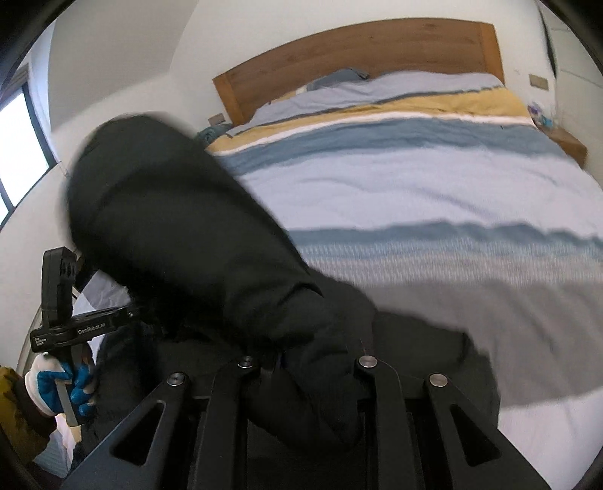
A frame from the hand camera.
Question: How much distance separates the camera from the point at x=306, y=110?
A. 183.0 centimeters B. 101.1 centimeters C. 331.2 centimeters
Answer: B

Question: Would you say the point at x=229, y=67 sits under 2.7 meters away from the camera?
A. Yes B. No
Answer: A

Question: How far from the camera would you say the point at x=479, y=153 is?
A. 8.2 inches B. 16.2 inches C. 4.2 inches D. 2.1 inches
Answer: B

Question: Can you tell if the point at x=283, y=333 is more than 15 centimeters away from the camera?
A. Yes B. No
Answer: B

